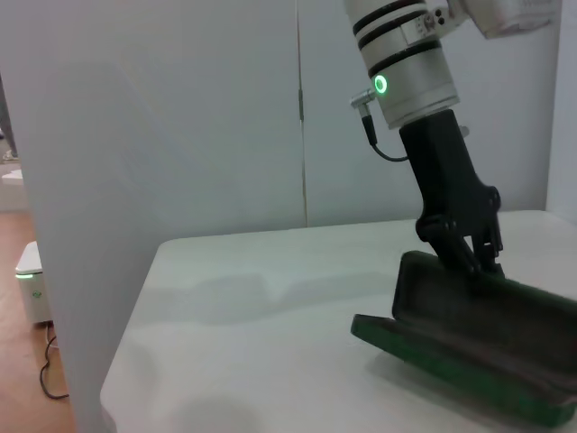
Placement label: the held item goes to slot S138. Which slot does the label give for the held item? Slot S138
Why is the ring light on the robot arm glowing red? The ring light on the arm is glowing green, not red.
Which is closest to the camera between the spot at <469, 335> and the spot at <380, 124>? The spot at <469, 335>
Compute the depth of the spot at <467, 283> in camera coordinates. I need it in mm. About 452 millimeters
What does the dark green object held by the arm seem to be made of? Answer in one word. Plastic
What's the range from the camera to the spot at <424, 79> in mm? About 412 millimeters
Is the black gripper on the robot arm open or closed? Closed on the green case
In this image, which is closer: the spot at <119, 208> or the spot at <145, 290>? The spot at <145, 290>
